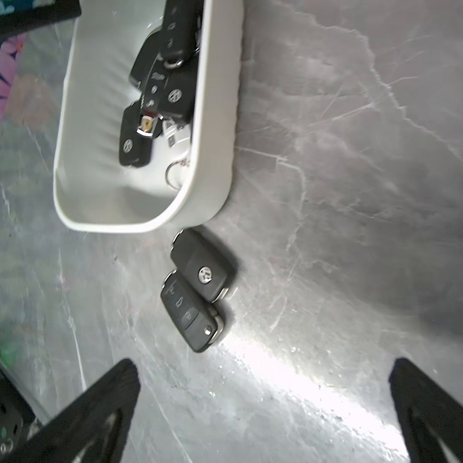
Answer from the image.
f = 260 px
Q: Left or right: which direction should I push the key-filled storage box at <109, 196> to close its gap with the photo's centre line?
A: Right
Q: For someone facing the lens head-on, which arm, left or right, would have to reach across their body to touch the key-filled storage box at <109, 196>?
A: Left
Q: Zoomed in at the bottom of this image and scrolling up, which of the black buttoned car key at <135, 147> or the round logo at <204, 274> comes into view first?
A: The round logo
